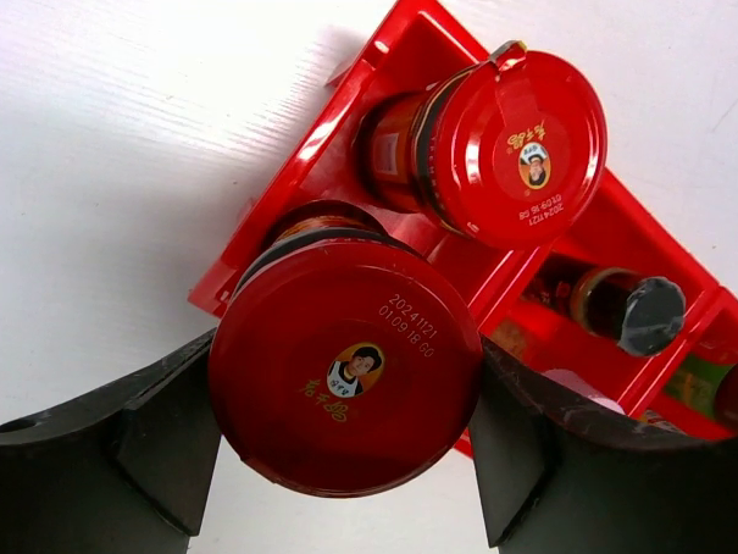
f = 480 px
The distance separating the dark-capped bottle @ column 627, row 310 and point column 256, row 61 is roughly 0.227 meters.
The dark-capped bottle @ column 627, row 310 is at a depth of 0.227 meters.
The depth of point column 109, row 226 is 0.258 meters.
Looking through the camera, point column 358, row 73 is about 0.198 meters away.
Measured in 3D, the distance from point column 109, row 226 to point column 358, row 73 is 0.159 meters.
